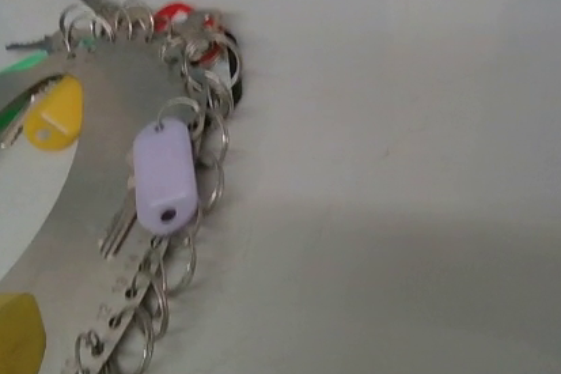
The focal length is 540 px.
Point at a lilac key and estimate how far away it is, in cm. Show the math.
Location: (165, 176)
Opposite edges: (133, 181), (194, 172)
Size in the image = √((194 − 133)² + (181 − 172)²) = 62 px
Real size ≈ 2.2 cm
Depth = focal length × real size / size in the image = 540 × 2.2 / 62 = 19.2 cm
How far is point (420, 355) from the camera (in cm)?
15.4
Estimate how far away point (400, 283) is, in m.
0.167
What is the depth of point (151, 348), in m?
0.168
